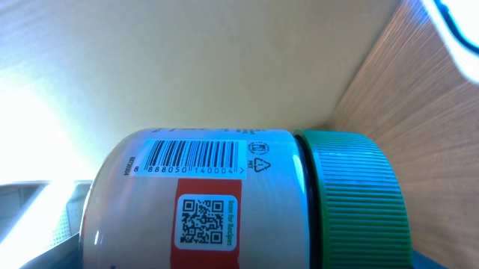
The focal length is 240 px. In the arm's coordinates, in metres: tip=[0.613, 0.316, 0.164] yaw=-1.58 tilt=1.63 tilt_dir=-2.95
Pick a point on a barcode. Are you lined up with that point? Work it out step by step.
Barcode: pixel (175, 156)
Where the gripper would land if lowered straight down: right of the picture
Error right in the picture ≈ -0.041 m
Error up in the picture ≈ 0.004 m
Picture right, in the arm's axes = (cos(yaw), sin(yaw)) = (cos(-1.58), sin(-1.58)) = (-0.009, -1.000)
Picture up, in the arm's axes = (-sin(yaw), cos(yaw)) = (1.000, -0.009)
Move = error right × picture right + error up × picture up = -0.041 × (-0.009, -1.000) + 0.004 × (1.000, -0.009) = (0.004, 0.041) m
New position = tip + move = (0.613, 0.316) + (0.004, 0.041) = (0.617, 0.357) m
Length of the move = √(0.004² + 0.041²) = 0.041 m
Lined up (within 0.02 m)? 0.041 ≥ 0.02, so no
